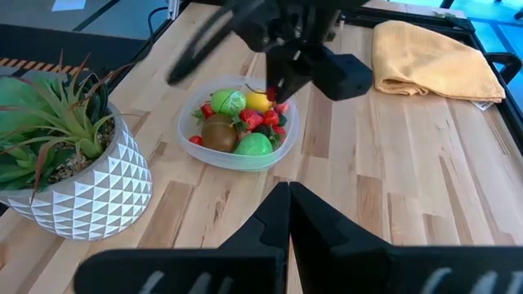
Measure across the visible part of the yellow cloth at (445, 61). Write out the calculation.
Physical span ≈ 22.7 cm
Endpoints: (372, 55), (487, 65)
Apparent span = √((487 − 372)² + (65 − 55)²) = 115 px
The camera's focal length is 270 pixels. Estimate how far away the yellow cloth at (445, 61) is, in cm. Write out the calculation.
Distance = focal length × physical span / apparent span = 270 × 22.7 / 115 = 53.3 cm
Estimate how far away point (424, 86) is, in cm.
49.7
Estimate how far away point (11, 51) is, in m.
1.808
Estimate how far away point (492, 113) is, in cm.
49.7
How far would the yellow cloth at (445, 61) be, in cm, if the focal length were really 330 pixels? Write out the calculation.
Distance = focal length × physical span / apparent span = 330 × 22.7 / 115 = 65.1 cm
